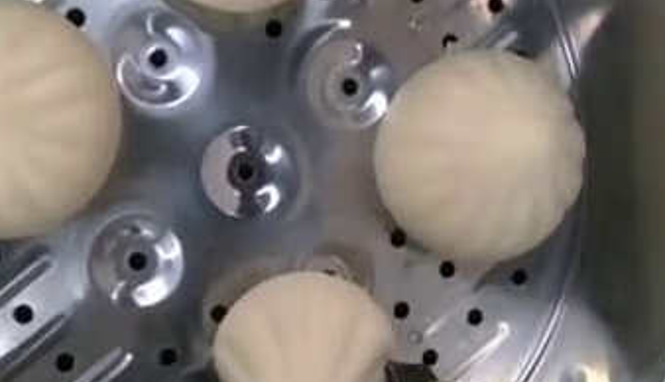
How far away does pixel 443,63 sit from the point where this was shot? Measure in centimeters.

23.3cm

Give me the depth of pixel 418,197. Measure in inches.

9.0in

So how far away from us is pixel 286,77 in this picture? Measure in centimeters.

24.4cm

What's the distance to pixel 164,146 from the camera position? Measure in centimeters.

23.3cm

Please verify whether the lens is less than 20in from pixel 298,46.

yes

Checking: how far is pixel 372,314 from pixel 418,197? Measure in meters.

0.044m

